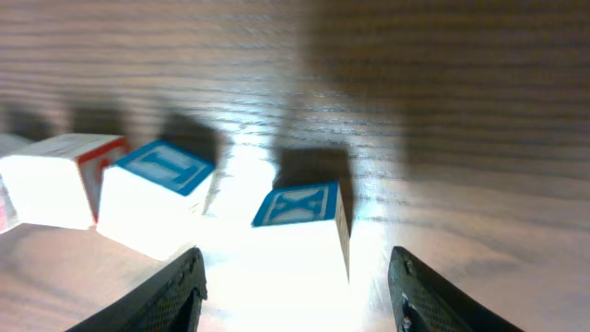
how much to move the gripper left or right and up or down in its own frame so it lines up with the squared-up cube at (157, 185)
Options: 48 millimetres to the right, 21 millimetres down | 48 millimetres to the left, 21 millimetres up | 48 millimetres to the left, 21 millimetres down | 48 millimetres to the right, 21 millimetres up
48 millimetres to the left, 21 millimetres up
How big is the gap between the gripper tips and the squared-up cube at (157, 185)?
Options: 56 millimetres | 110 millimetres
56 millimetres
